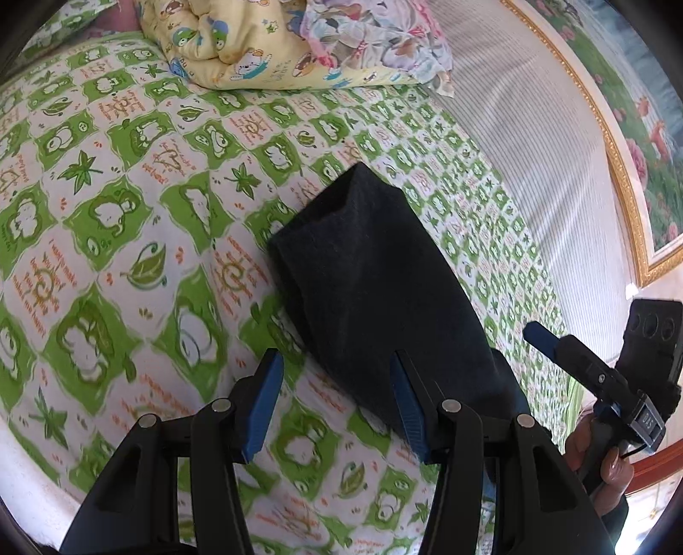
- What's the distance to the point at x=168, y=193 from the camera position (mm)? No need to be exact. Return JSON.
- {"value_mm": 111}
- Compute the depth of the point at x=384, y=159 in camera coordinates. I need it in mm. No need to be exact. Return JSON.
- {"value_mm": 268}
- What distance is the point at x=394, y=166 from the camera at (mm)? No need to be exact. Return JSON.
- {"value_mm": 276}
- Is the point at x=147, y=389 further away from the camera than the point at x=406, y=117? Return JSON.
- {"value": false}
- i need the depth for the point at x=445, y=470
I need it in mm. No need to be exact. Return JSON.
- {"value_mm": 50}
